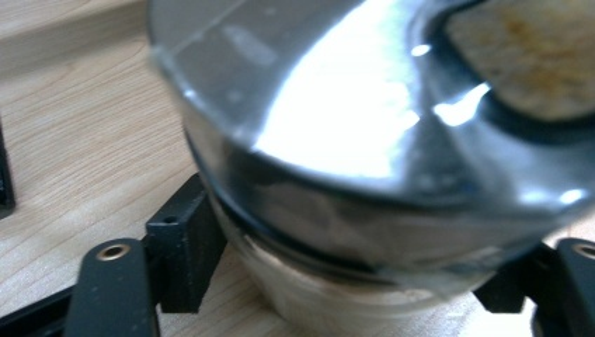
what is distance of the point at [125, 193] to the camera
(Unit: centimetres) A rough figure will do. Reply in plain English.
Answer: From the lens, the point at [125, 193] is about 15 centimetres away.
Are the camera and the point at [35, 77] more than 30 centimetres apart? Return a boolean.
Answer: False
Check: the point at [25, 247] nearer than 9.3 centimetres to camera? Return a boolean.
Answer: False
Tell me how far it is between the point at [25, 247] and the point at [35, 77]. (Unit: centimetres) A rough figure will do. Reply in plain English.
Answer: The estimated distance from the point at [35, 77] to the point at [25, 247] is 11 centimetres.
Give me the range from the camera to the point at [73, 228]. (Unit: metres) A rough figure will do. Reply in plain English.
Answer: The point at [73, 228] has a depth from the camera of 0.14 metres.
